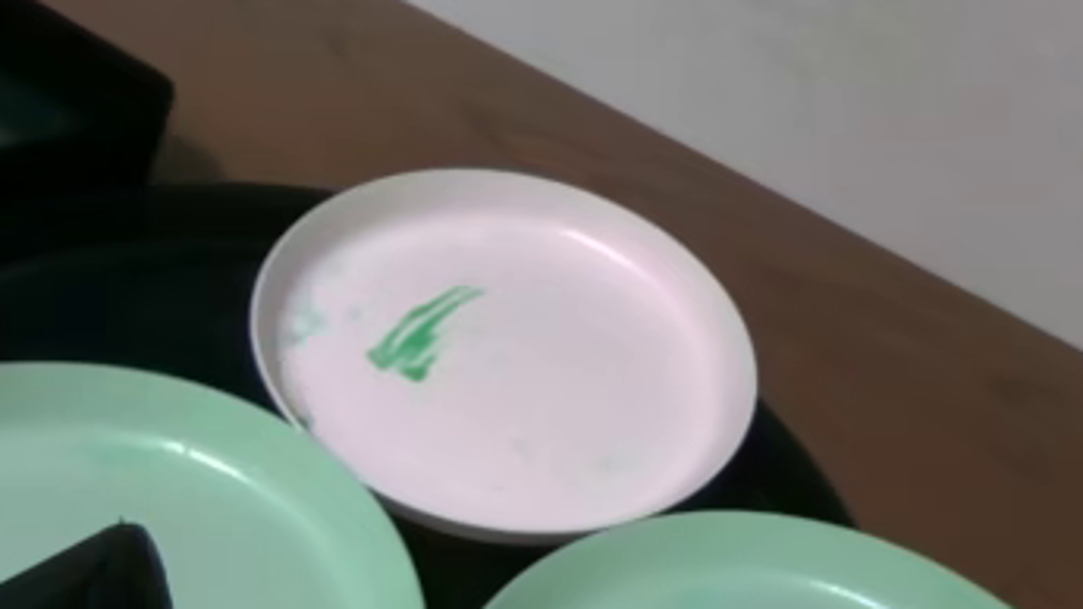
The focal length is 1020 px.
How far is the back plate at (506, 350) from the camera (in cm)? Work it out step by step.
Physical size ≈ 17.9 cm
Edges: (255, 356), (754, 356)
Size in pixels = 754 − 255 = 499 px
Distance = focal length × physical size / size in pixels = 1020 × 17.9 / 499 = 36.6 cm
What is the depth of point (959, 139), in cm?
58.6
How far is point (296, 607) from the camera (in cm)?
27.9
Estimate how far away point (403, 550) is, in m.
0.28
